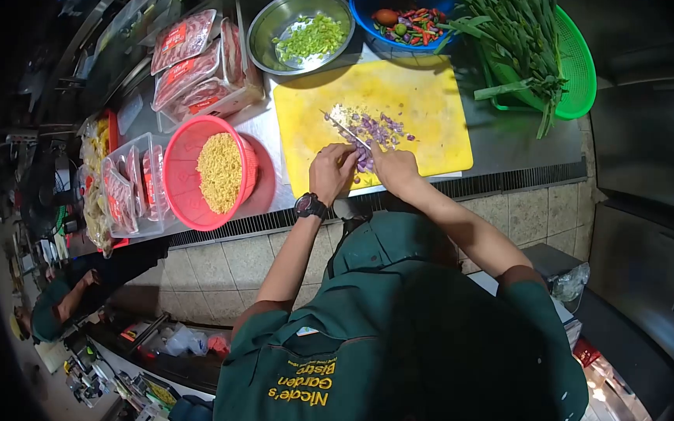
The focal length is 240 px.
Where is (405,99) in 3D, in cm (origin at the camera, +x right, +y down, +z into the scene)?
(15.6, -26.0, 49.9)

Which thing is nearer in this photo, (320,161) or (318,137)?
(320,161)

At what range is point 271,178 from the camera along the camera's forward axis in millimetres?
584

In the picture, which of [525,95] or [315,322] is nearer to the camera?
[315,322]

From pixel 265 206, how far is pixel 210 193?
151 millimetres

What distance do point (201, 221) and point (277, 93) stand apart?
368mm

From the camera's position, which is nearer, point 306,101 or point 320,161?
point 320,161

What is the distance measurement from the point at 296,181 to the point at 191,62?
40.7 cm

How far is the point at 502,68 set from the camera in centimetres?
33.7

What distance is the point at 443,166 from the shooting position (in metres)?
0.516

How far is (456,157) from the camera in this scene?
1.662 feet

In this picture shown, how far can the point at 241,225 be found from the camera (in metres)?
1.517

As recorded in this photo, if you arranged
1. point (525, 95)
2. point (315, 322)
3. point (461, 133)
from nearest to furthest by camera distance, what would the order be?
point (315, 322) < point (525, 95) < point (461, 133)

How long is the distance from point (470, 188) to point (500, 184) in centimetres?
21.7

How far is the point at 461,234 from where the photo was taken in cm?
33.7

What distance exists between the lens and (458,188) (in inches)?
49.67

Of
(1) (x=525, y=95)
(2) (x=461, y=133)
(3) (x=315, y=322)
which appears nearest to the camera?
(3) (x=315, y=322)

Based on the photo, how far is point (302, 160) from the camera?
22.03 inches

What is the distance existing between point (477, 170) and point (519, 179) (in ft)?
3.490

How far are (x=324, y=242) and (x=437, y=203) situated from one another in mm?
1101

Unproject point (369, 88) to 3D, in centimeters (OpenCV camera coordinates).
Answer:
(7.0, -28.5, 50.1)

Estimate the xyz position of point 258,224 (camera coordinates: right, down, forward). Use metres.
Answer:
(-0.514, 0.089, 1.501)

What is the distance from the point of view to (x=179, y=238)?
1.547 metres
